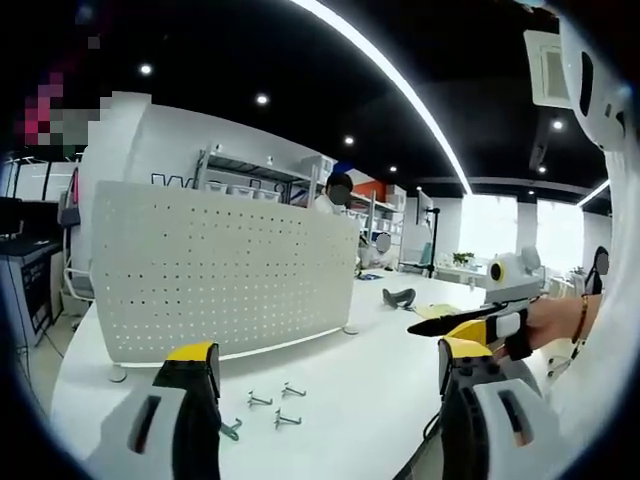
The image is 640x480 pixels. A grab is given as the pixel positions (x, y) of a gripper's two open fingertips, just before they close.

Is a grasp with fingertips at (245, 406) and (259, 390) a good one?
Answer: Yes

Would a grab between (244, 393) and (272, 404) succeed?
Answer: Yes

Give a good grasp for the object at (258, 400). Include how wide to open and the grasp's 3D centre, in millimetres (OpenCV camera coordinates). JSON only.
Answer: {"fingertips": [[246, 393], [269, 405]], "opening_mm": 51, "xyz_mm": [-124, 282, 296]}

